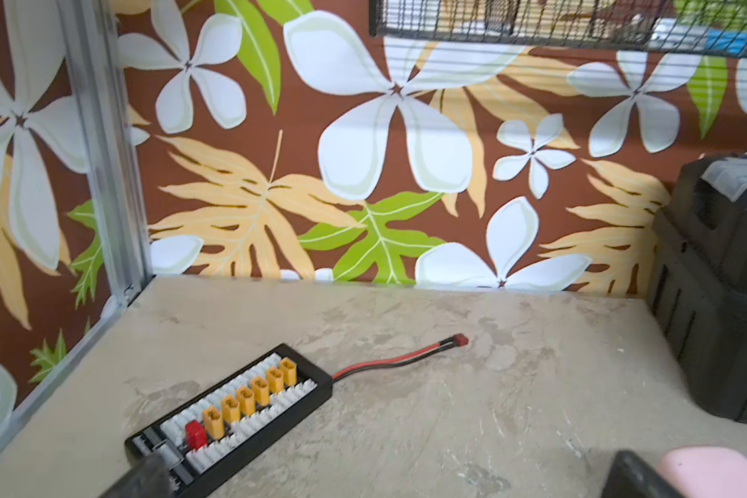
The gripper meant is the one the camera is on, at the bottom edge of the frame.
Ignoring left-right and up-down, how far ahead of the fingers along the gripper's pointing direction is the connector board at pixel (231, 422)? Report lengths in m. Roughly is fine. Something like 0.18 meters.
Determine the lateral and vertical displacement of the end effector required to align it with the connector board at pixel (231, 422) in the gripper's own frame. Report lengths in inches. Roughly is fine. Move 5 inches left and 7 inches down.
